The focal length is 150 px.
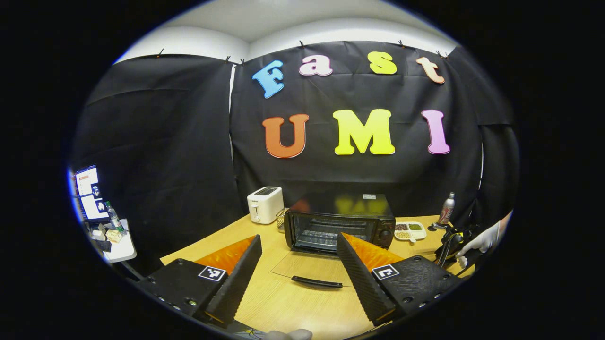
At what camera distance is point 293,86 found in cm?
79.0

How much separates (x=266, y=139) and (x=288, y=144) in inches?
6.01

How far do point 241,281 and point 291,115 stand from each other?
89.2cm

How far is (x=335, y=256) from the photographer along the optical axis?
1.301 ft

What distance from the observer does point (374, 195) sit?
0.50 meters

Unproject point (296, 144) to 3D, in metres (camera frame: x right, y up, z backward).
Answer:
(-0.025, 0.189, -0.833)

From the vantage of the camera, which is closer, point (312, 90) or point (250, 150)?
point (312, 90)

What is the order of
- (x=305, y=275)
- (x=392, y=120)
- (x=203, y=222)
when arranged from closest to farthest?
(x=305, y=275) < (x=392, y=120) < (x=203, y=222)

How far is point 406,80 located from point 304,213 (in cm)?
97.4

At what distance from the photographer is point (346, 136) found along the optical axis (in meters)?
0.73

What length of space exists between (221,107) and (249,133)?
0.30 meters

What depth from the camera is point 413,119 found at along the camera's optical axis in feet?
1.92

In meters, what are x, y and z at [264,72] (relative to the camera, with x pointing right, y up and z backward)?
(-0.257, 0.826, -0.835)

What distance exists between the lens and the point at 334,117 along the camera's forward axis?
2.427 ft

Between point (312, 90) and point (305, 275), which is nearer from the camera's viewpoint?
point (305, 275)

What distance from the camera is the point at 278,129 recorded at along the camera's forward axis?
85.6 centimetres

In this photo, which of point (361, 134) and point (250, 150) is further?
point (250, 150)

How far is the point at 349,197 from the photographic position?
503 millimetres

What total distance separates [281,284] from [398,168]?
2.441 ft

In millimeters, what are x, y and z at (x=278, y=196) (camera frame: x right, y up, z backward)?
(-108, -125, -730)

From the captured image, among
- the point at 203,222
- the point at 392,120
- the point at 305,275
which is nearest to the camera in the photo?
the point at 305,275

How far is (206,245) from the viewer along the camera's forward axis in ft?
1.47

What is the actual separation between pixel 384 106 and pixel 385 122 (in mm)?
108
